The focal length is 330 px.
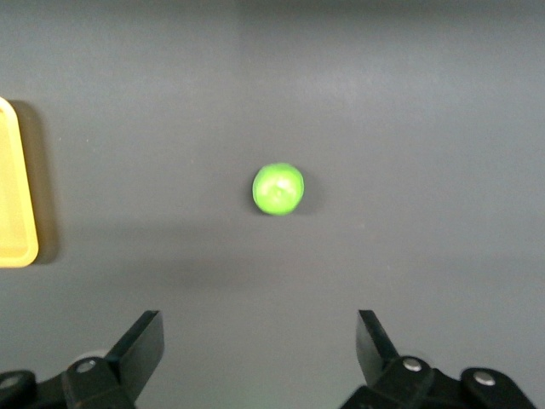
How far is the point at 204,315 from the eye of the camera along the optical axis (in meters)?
0.574

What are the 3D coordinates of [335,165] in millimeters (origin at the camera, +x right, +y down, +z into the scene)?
(96, -63, 518)

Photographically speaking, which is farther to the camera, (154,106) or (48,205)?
(48,205)

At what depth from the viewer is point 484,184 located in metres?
0.524

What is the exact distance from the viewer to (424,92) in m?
0.495

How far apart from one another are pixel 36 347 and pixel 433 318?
0.712 metres

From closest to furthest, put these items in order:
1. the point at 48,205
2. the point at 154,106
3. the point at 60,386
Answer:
the point at 60,386 < the point at 154,106 < the point at 48,205

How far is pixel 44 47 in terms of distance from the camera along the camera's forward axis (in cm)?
48.2

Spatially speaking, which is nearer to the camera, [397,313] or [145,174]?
[145,174]

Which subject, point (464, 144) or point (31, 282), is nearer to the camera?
point (464, 144)

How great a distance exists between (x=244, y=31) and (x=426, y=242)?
43.6 cm

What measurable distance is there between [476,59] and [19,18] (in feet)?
2.203

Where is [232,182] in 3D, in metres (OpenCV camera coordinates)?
(-0.068, -0.037, 0.524)

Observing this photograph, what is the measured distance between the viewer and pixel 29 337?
22.99 inches

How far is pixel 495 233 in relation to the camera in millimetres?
541

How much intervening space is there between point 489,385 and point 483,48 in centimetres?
54.2

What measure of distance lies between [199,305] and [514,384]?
1.743 feet

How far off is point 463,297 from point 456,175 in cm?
21.7

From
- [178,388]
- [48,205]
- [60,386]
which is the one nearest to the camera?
[60,386]

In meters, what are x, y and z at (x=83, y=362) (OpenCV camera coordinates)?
(-0.063, 0.052, 0.108)

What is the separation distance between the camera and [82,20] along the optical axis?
474 millimetres

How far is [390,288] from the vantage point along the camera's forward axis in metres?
0.562

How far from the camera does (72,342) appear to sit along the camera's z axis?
0.586m
